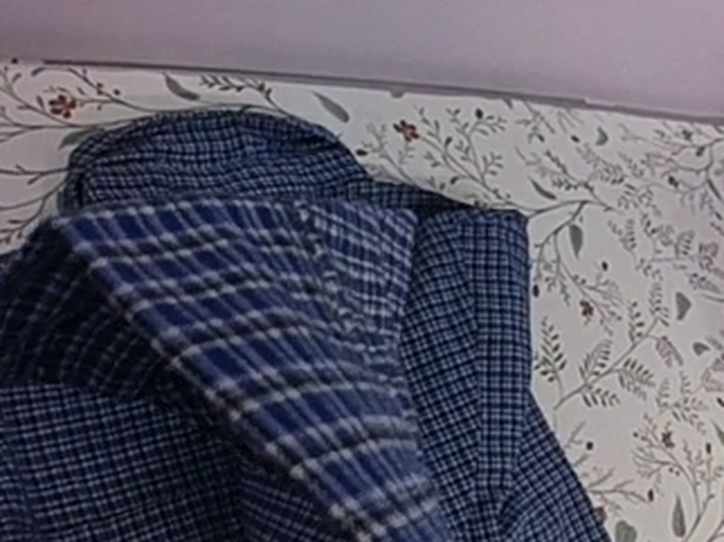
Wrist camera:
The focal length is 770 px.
Operator: If you stretched a string from pixel (605, 165) straight to pixel (529, 426), how long would it be? In m, please. Use a full sentence.
Robot: The distance from pixel (605, 165) to pixel (529, 426) is 0.285 m.
Operator: How much distance separates the camera from pixel (529, 426)? In m, please. Use a full sentence.
Robot: The camera sees pixel (529, 426) at a depth of 0.446 m.
Operator: Report the depth value at pixel (88, 513). In m, please. Use a full sentence.
Robot: Seen from the camera, pixel (88, 513) lies at a depth of 0.315 m.
Operator: What distance is pixel (428, 403) from the camera at? In m, please. Use a full sentence.
Robot: In this image, the depth of pixel (428, 403) is roughly 0.417 m.
Operator: From the camera's viewpoint, is pixel (700, 172) closer in than pixel (394, 30)?
Robot: no
Operator: Work out how far pixel (605, 165) is from the camera's viewpoint. In m, please. Use a full sentence.
Robot: The estimated depth of pixel (605, 165) from the camera is 0.633 m.
